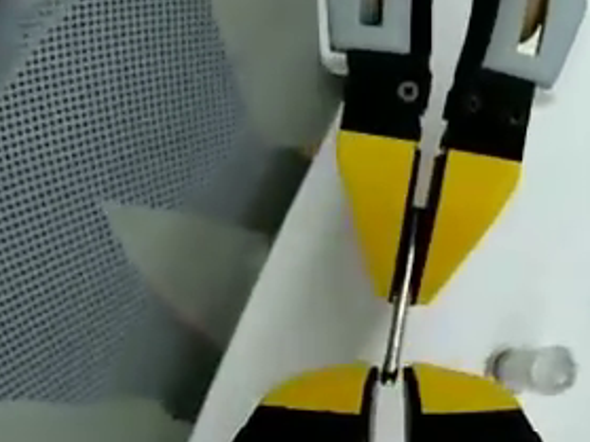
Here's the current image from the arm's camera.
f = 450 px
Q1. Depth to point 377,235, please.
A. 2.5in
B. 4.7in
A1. B. 4.7in

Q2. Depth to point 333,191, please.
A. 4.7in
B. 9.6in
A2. B. 9.6in

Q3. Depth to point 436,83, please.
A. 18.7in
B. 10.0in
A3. B. 10.0in

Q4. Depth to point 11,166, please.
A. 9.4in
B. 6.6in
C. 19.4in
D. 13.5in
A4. B. 6.6in

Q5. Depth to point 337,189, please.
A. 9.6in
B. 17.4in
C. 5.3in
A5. A. 9.6in

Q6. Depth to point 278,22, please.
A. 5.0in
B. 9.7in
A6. B. 9.7in

